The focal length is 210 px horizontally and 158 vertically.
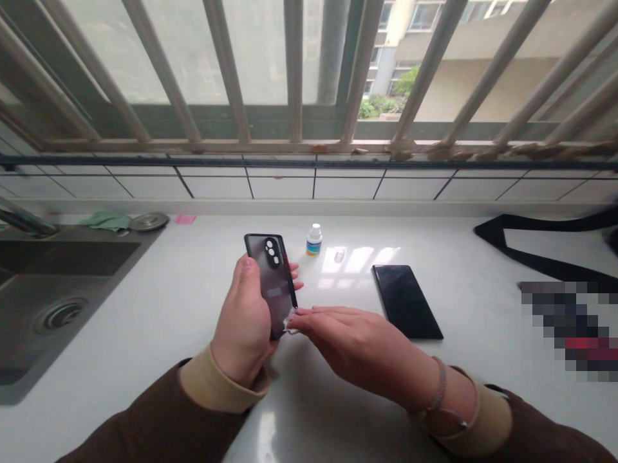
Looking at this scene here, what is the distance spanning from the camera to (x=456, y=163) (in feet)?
1.444

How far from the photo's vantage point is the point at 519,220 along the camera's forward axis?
0.536m

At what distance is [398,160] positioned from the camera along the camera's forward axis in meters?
0.428

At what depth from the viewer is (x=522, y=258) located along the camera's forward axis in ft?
1.470

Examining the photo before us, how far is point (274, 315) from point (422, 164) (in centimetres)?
46.3

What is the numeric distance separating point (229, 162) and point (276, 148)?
104mm

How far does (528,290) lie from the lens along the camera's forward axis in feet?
1.242

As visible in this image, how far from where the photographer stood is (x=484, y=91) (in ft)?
1.135

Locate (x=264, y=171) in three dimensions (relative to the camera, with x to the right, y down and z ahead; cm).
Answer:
(-9.7, -17.3, 44.3)

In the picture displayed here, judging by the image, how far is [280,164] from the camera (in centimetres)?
42.5

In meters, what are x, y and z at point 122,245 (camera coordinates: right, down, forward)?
(-0.432, 0.044, 0.456)

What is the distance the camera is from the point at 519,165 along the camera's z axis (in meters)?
0.449

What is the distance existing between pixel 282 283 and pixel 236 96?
409 millimetres

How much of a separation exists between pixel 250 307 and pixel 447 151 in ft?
1.634

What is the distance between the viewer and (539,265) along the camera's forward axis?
43.4 centimetres

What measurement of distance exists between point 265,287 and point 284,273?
4.8 cm

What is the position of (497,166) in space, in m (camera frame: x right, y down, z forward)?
(0.389, -0.181, 0.450)
